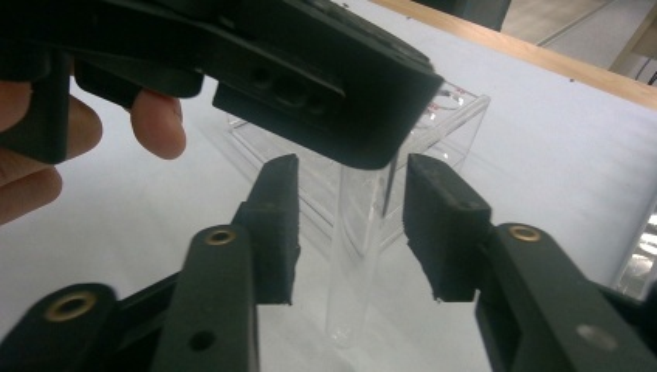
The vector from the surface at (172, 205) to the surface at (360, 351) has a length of 0.14 meters.
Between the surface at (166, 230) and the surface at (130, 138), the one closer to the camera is the surface at (166, 230).
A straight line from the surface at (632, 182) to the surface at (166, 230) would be 0.32 meters long.
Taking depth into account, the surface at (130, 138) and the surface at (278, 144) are 0.11 meters apart.
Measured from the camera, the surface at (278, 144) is 0.24 meters away.
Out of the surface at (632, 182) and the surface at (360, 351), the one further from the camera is the surface at (632, 182).
